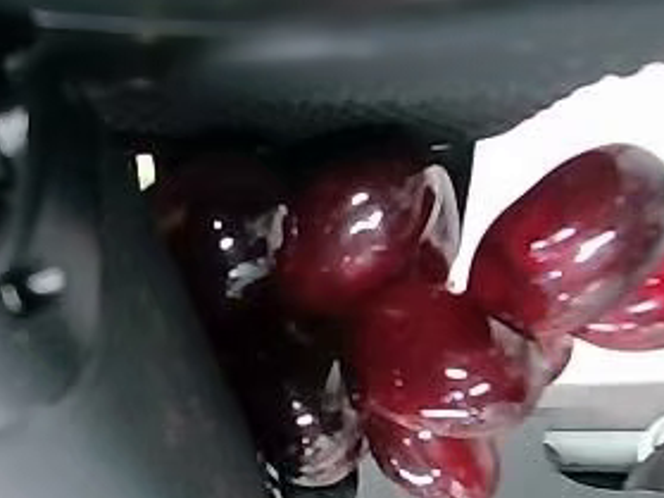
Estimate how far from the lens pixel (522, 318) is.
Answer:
about 99 mm
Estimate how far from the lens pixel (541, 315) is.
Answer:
about 99 mm
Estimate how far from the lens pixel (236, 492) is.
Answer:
about 76 mm
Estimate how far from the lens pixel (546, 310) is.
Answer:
about 99 mm
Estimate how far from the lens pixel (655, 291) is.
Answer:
about 107 mm
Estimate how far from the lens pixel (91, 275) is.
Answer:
about 56 mm
